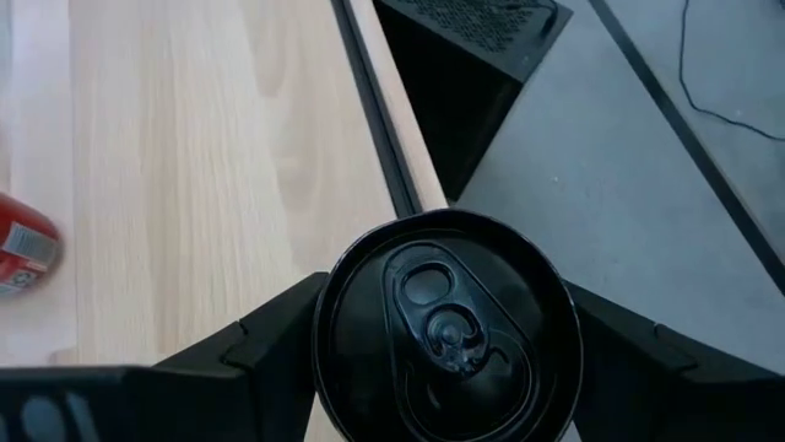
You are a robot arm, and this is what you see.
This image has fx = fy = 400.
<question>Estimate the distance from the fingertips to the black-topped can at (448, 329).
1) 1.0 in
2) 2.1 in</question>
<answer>1</answer>
